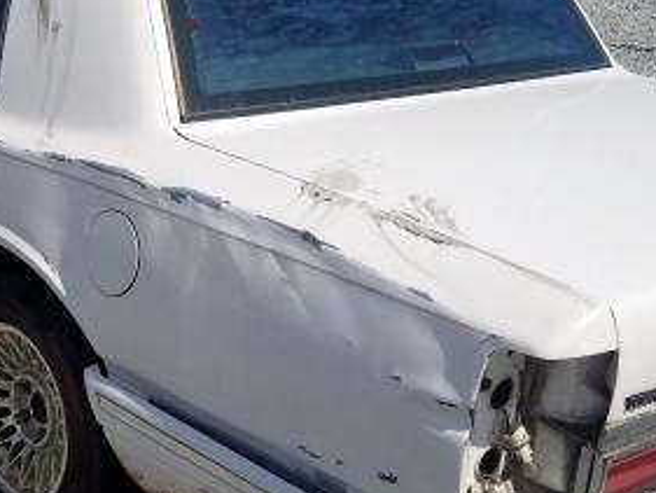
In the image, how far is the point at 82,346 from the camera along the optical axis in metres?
2.75

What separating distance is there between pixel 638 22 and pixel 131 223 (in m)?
12.7

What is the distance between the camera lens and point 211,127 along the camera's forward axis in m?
2.65

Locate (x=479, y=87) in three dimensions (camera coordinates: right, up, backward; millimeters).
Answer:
(385, 408, -3248)

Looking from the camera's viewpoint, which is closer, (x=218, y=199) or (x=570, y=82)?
(x=218, y=199)

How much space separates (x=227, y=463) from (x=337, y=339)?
0.40m

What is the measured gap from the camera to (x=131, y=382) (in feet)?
8.50

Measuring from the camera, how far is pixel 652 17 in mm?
14858

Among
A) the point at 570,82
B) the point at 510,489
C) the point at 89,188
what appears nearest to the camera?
the point at 510,489

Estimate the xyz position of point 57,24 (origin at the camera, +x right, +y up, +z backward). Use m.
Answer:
(-0.63, 0.52, -2.84)

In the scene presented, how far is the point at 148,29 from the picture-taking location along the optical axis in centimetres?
273

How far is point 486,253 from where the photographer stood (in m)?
2.14

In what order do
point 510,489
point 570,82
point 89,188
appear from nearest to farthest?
point 510,489
point 89,188
point 570,82

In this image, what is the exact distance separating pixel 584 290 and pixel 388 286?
0.31 m

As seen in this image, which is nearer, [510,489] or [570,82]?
[510,489]

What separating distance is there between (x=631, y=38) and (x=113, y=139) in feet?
36.1

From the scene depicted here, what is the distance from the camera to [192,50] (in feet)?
9.11

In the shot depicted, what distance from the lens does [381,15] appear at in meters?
3.20

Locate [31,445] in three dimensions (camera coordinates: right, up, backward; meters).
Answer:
(-0.75, -0.51, -3.05)

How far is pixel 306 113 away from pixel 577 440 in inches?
42.0

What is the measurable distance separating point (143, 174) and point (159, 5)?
494mm

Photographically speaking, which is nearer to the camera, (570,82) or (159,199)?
(159,199)

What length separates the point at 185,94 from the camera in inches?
106
